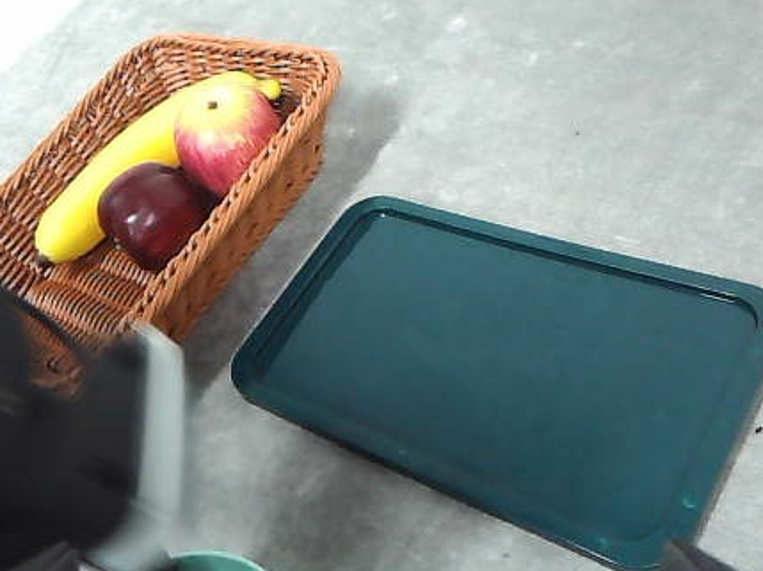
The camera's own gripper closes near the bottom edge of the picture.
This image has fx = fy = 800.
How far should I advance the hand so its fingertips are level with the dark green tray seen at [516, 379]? 28.3 cm
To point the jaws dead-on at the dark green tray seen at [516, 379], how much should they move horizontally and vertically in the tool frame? right: 7.6 cm, down: 8.1 cm
